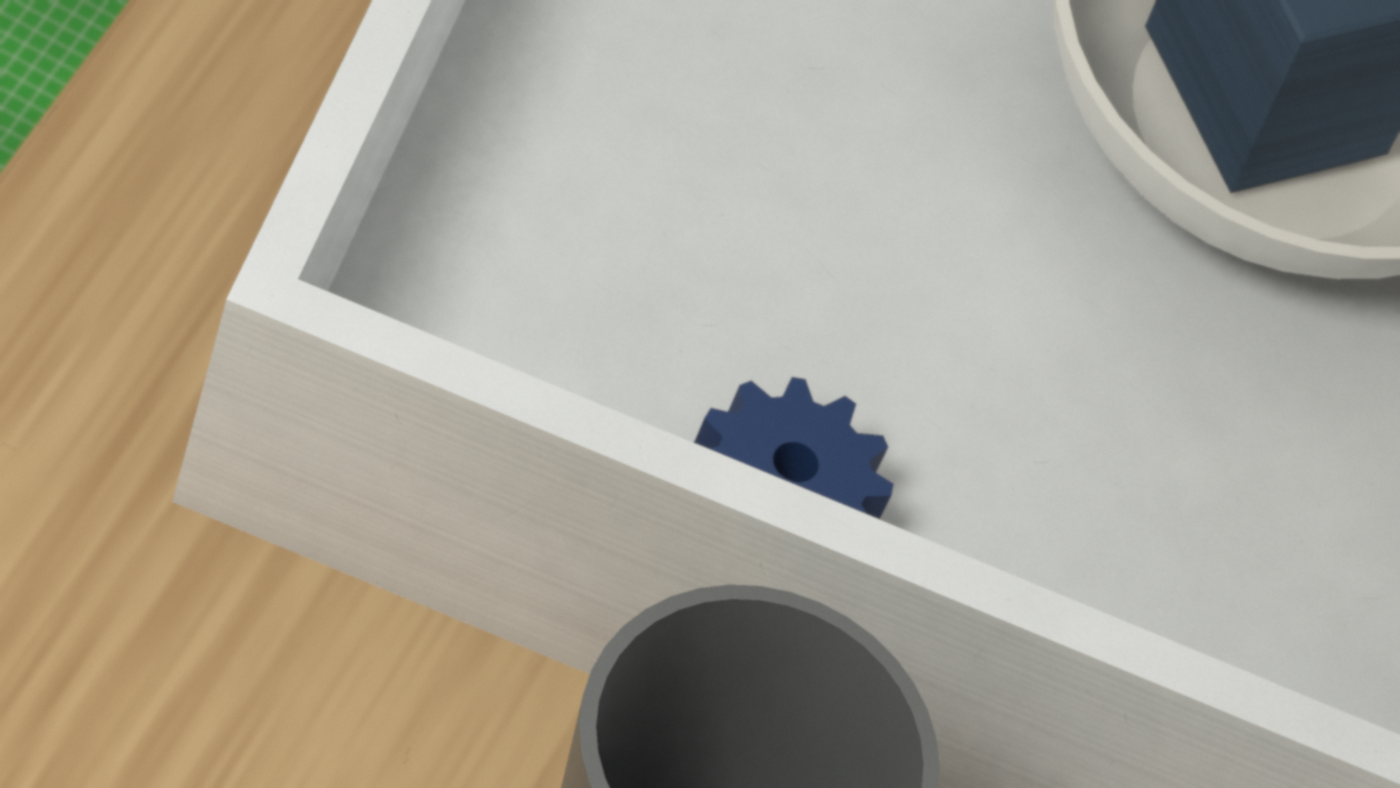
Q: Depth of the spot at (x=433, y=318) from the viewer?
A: Approximately 1042 millimeters.
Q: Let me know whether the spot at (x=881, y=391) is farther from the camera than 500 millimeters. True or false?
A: True.
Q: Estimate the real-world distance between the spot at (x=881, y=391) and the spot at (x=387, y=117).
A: Approximately 126 millimeters.
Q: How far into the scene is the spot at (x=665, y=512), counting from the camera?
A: Approximately 955 millimeters.
